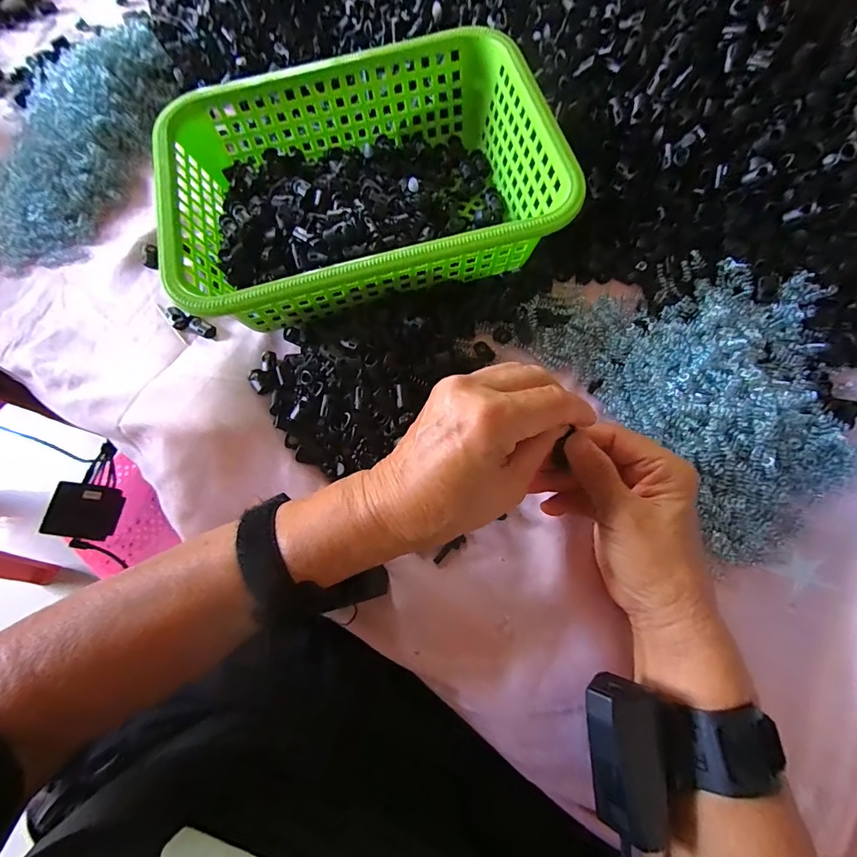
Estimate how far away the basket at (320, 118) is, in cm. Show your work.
Edges: (156, 240), (566, 139)
True span ≈ 35.4 cm
Span in pixels = √((566 - 156)² + (240 - 139)²) = 422 px
Focal length ≈ 420 px
Depth = focal length · true span / span in pixels = 420 · 35.4 / 422 = 35.2 cm
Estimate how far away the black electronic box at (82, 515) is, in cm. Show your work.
Edges: (46, 510), (122, 510)
True span ≈ 11.3 cm
Span in pixels = 122 - 46 = 76 px
Depth = focal length · true span / span in pixels = 420 · 11.3 / 76 = 62.4 cm
